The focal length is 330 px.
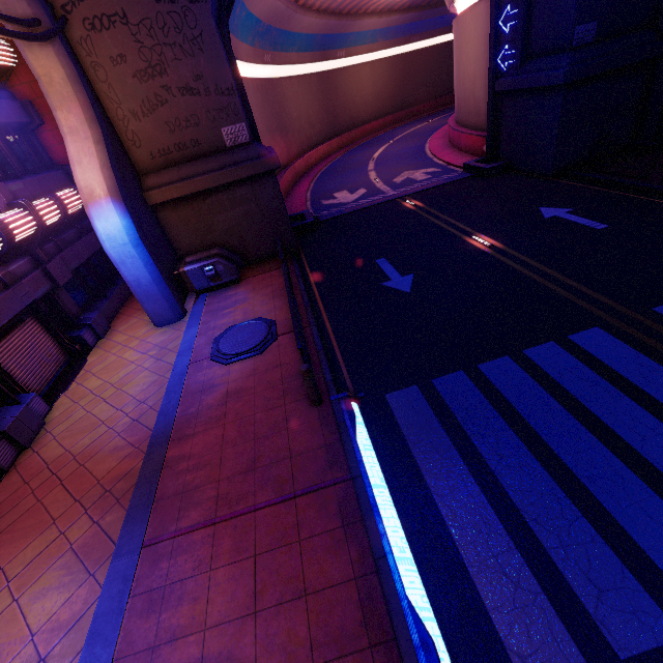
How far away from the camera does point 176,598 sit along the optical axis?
4793mm

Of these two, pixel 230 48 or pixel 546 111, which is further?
pixel 546 111

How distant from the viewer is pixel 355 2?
31625 mm

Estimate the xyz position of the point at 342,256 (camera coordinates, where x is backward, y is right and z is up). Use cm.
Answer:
(-1387, 46, 314)

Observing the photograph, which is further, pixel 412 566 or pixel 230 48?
pixel 230 48

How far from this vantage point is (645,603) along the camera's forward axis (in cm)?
380

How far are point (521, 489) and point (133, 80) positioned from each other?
15.9m

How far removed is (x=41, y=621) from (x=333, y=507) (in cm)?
463

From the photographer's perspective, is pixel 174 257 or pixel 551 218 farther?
pixel 174 257

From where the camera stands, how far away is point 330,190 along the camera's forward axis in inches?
948

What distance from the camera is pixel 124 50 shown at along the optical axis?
35.6 ft

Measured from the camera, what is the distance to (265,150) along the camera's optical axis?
1288 cm

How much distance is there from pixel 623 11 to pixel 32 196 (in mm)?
23066

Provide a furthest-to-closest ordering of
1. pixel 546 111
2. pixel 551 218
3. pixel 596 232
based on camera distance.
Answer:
pixel 546 111, pixel 551 218, pixel 596 232

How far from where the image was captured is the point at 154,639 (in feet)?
14.6

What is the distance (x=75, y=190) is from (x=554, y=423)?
17107mm

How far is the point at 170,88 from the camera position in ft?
38.0

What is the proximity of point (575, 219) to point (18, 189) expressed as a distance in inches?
740

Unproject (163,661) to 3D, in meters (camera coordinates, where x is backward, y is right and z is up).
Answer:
(-4.24, -2.15, -4.22)

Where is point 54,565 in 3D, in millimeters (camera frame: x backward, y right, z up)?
(-5633, -4709, -3969)

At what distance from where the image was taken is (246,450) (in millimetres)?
6652

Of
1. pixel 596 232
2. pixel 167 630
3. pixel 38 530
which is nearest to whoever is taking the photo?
pixel 167 630

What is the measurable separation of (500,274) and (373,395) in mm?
5888
